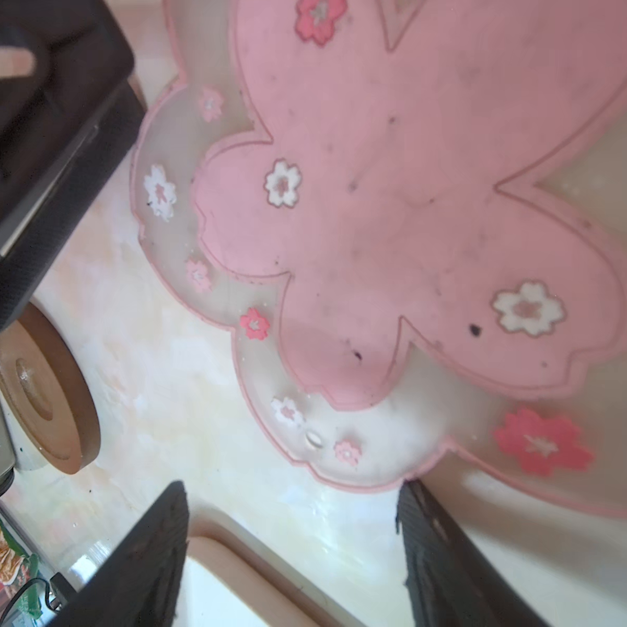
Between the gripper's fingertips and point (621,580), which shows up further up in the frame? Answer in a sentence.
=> The gripper's fingertips are further up in the frame.
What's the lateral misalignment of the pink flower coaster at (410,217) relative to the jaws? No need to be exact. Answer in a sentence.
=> Lining my fingers up with the pink flower coaster at (410,217) takes a sideways move of 26 mm to the right.
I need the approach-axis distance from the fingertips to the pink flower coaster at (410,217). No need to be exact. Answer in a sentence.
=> Ignoring sideways offset, the pink flower coaster at (410,217) is ahead of the fingertips along the gripper's pointing direction by 11 mm.
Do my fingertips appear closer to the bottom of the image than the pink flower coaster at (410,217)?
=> Yes.
